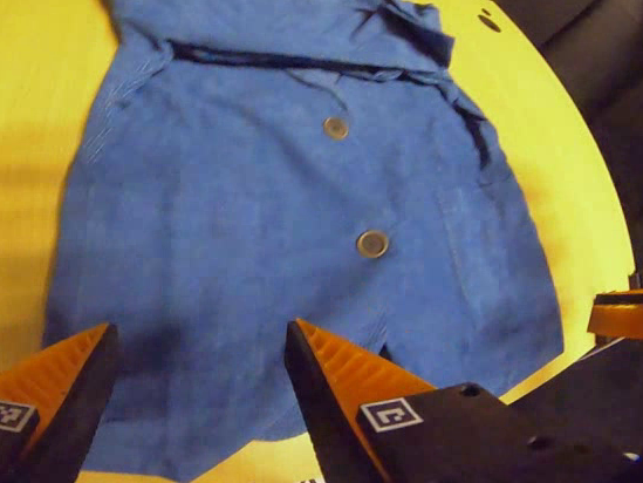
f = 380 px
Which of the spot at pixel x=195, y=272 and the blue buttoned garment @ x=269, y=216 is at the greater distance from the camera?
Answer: the blue buttoned garment @ x=269, y=216
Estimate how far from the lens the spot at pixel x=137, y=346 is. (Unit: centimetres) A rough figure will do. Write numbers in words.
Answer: twenty centimetres
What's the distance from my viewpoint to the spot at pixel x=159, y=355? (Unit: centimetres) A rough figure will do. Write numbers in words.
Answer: twenty-one centimetres
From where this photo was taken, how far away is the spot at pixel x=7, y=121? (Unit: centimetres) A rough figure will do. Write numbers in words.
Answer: twenty-one centimetres
